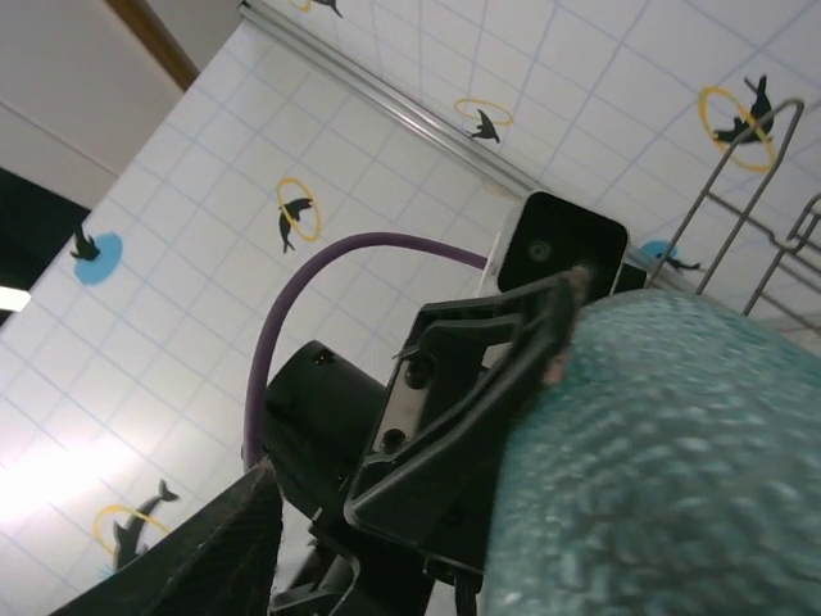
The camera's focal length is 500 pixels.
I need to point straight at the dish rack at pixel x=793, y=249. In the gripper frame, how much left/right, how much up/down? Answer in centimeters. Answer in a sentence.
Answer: In the gripper's frame, pointing the fingers straight at the dish rack at pixel x=793, y=249 calls for a shift of 30.5 centimetres right and 6.2 centimetres down.
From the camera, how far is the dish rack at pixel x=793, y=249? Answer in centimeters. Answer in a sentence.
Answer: The dish rack is at a depth of 40.8 centimetres.
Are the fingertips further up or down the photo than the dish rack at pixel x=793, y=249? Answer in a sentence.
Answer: In the photo, the fingertips appear further down.
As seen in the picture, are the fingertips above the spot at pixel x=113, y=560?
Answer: Yes.
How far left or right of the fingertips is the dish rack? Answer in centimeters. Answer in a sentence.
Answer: Relative to the jaws, the side-to-side position of the dish rack is 30.5 centimetres right.
